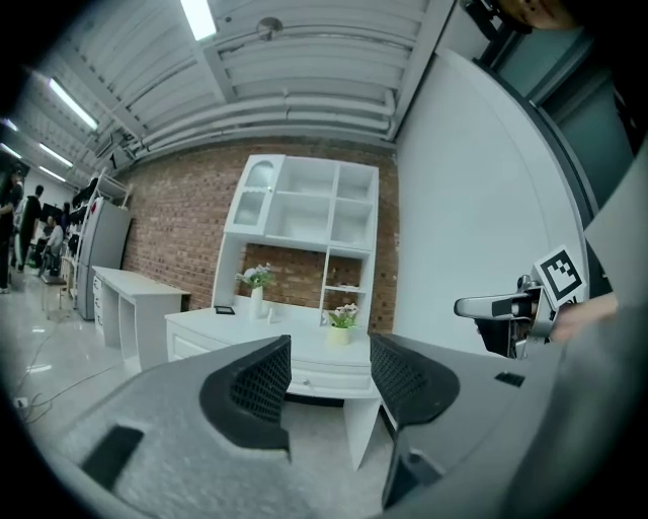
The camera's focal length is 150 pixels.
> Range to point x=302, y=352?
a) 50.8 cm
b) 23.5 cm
a
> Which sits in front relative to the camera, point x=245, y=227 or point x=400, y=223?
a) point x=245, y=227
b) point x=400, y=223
a
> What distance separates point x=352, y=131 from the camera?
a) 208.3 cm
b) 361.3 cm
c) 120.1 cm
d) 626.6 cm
c
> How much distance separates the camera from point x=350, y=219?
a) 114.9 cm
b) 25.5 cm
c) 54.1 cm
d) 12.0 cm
a
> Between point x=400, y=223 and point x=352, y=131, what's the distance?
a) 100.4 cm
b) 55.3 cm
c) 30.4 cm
a
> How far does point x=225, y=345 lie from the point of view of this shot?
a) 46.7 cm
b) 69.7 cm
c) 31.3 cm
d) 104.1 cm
a
